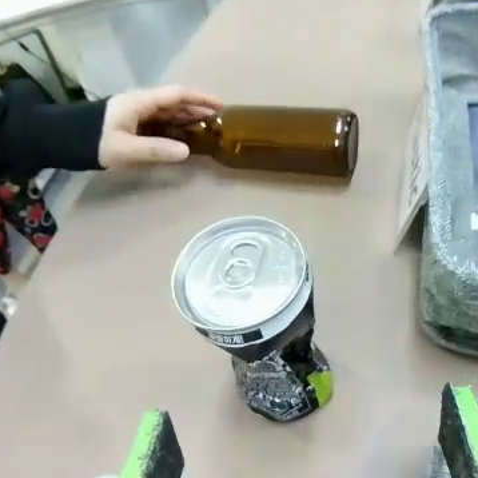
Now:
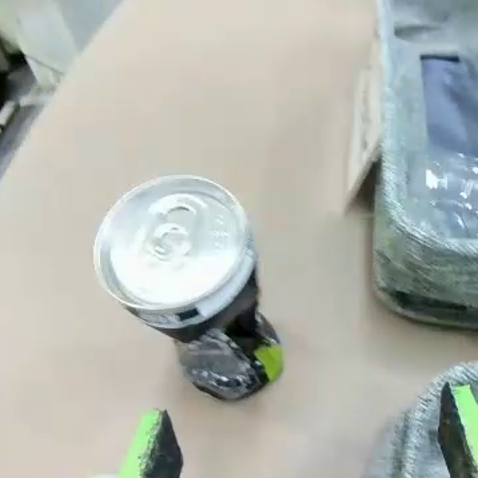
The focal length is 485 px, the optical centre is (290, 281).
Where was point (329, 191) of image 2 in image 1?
[380, 232]
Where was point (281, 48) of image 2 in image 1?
[336, 96]
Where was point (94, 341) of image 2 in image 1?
[156, 363]
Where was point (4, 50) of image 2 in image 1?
[64, 83]
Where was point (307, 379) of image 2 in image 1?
[355, 406]
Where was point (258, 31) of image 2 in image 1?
[315, 78]
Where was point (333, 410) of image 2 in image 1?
[378, 435]
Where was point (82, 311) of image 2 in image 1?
[146, 336]
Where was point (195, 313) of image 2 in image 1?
[257, 334]
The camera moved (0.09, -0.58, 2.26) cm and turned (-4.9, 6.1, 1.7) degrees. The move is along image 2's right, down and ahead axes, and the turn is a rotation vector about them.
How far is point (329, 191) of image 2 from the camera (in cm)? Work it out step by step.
Same point in image 1: (380, 232)
Lens distortion: small
With the camera's turn undone = (380, 232) rotated by (4.9, -6.1, -1.7) degrees = (326, 189)
Parallax in x = 326 - 329 = -3 px, too small to triangulate
Depth ≈ 32.6 cm
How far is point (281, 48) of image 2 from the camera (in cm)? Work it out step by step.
Same point in image 1: (336, 96)
Lens distortion: too large to triangulate
Depth ≈ 41.3 cm
